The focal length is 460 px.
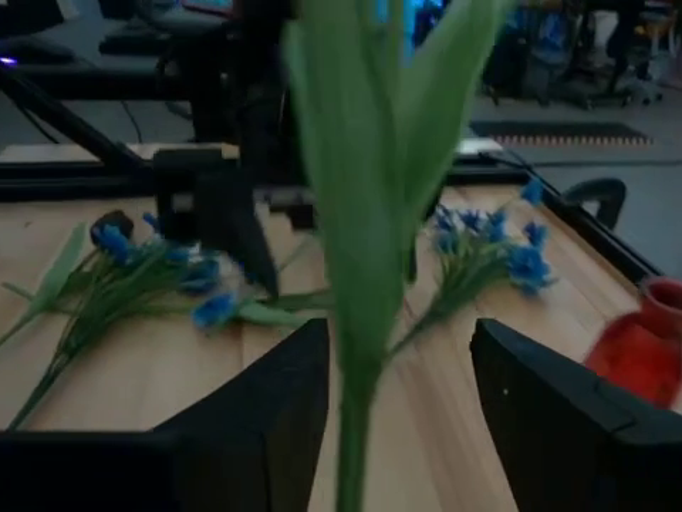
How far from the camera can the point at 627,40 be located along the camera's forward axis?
12.252 feet

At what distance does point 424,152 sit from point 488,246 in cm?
36.5

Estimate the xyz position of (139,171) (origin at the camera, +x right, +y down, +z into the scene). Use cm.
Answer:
(-23.5, -9.9, 55.0)

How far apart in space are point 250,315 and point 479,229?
10.16 inches

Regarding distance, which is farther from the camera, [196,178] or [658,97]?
[658,97]

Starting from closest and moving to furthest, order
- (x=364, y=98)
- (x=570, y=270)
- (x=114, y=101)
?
(x=364, y=98), (x=570, y=270), (x=114, y=101)

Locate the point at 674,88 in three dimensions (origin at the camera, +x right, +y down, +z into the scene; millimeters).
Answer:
(3159, -1584, 4193)

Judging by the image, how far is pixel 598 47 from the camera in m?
3.89

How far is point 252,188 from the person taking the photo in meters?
0.27

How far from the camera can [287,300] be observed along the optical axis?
15.65 inches

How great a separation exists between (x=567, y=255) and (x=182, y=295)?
0.39m

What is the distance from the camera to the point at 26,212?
0.52m

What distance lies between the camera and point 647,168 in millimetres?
2765

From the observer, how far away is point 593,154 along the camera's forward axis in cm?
292.8

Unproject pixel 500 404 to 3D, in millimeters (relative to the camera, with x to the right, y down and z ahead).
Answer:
(31, 29, 87)

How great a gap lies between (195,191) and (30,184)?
15.84 inches

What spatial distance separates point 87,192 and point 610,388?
0.59m

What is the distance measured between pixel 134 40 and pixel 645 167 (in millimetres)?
2982

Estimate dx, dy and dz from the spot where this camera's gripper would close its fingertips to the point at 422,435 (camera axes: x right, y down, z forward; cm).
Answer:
(3.8, 9.9, 19.0)

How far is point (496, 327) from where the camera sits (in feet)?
0.32

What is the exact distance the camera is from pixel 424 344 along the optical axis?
0.37 metres

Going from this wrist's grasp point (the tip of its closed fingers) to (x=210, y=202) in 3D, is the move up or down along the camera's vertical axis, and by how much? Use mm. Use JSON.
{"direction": "up", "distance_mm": 48}

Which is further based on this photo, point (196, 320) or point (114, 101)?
point (114, 101)

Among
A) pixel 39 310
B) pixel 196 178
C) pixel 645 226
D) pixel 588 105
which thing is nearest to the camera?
pixel 196 178

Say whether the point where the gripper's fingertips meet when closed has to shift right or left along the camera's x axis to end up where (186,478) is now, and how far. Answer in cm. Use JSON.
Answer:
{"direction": "left", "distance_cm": 2.9}

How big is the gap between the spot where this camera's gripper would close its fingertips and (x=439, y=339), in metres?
0.28

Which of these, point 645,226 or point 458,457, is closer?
point 458,457
